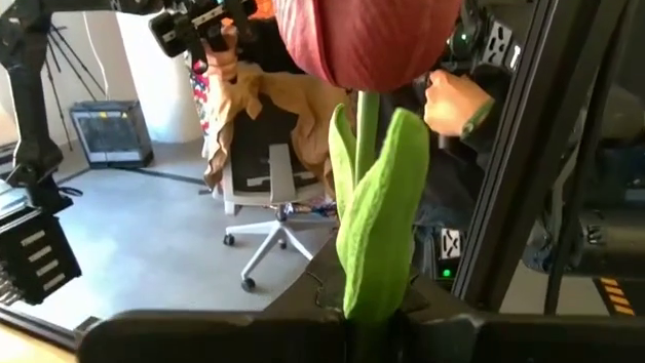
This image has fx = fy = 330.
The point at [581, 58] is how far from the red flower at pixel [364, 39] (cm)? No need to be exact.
Best guess: 10 centimetres.
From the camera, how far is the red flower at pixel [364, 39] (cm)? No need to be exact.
Around 8 centimetres.
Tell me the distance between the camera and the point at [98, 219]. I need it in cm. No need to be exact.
I'd estimate 256 centimetres.
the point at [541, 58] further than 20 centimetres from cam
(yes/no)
No.
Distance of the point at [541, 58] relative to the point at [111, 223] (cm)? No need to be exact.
It comes to 295 centimetres.
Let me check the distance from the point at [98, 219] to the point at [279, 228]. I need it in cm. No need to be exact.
Estimated: 156 centimetres.
